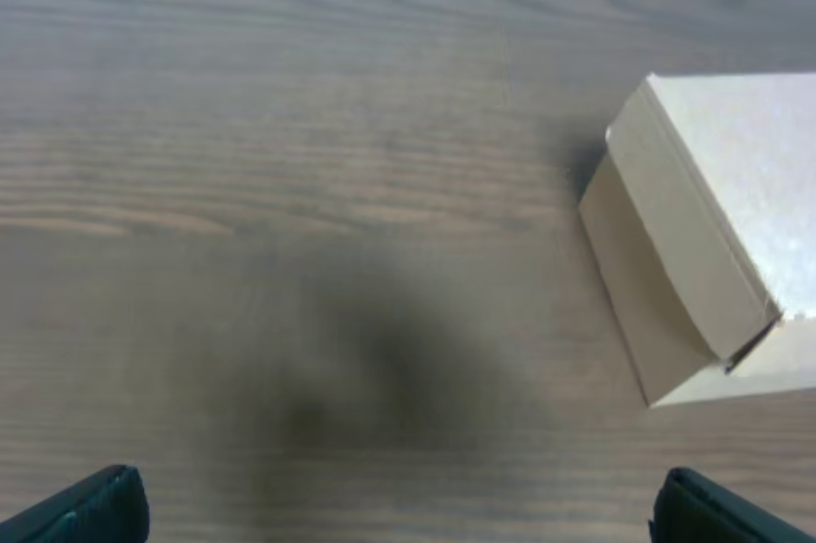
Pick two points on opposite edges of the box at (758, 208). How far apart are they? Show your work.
Actual size: about 15.7 cm
Endpoints: (755, 76), (764, 393)
Apparent size = sqrt((764 - 755)^2 + (393 - 76)^2) = 317 px
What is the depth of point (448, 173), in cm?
35.7
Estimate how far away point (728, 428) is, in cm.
28.2
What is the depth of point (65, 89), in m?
0.377
